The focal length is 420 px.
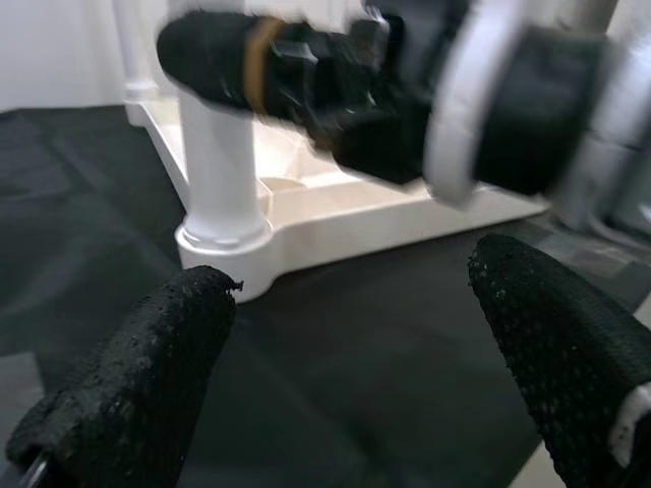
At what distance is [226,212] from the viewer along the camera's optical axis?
8.49 inches

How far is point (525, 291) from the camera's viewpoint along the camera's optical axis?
77 mm

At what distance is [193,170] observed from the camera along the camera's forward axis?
0.689 ft

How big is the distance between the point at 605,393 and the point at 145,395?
68 mm

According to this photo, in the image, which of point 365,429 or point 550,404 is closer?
point 550,404

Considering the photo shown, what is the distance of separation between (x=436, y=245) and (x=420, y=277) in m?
0.049

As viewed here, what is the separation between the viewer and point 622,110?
3.36 inches

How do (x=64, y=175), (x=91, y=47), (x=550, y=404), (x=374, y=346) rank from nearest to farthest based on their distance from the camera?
(x=550, y=404) → (x=374, y=346) → (x=64, y=175) → (x=91, y=47)

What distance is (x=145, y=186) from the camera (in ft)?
1.175

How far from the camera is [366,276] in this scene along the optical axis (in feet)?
0.797

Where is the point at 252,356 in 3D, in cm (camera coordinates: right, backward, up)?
(-3.2, -17.7, -4.8)

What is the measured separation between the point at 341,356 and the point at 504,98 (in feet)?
0.408

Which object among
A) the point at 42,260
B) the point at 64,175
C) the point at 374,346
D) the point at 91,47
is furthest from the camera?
the point at 91,47

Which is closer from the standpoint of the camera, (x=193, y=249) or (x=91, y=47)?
(x=193, y=249)

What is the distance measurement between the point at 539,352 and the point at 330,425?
96mm

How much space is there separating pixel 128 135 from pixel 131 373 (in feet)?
1.694

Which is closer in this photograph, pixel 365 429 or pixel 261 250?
pixel 365 429

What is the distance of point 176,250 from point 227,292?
0.176 metres

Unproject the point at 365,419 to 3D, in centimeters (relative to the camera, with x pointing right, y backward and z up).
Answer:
(1.4, -15.3, -6.5)

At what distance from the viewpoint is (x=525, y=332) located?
0.076m

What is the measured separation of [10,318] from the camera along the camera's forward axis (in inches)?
7.47

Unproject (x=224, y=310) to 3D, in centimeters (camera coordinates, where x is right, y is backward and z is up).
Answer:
(-2.3, -9.2, -1.5)

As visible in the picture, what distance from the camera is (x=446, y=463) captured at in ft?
0.458
